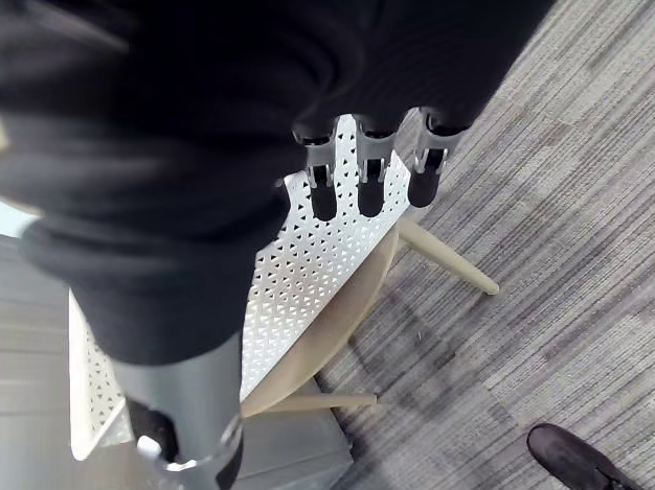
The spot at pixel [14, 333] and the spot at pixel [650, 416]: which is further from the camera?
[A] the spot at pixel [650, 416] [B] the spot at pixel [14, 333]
A
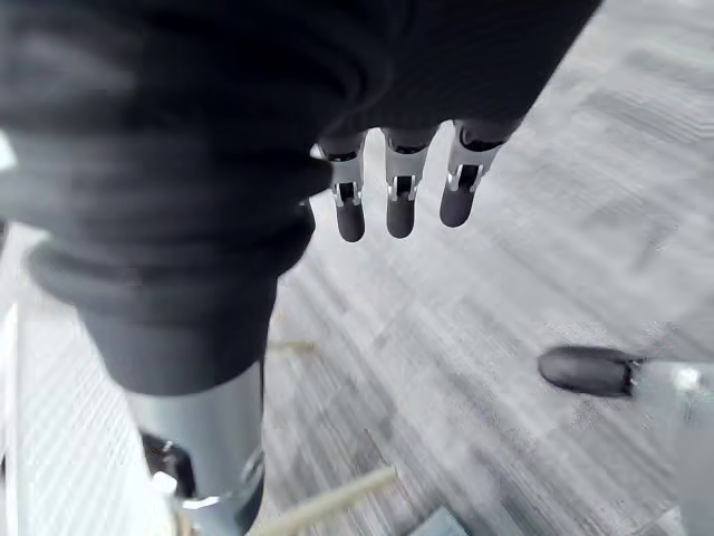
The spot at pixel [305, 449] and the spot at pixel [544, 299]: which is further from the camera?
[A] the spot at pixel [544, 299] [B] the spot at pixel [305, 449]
B
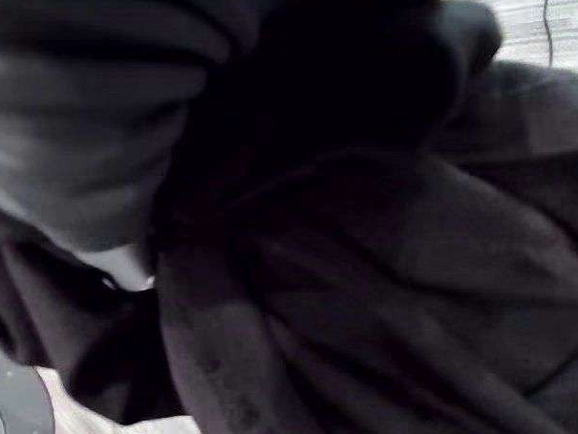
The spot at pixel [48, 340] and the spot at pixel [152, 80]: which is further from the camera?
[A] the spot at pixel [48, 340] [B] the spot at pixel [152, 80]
A
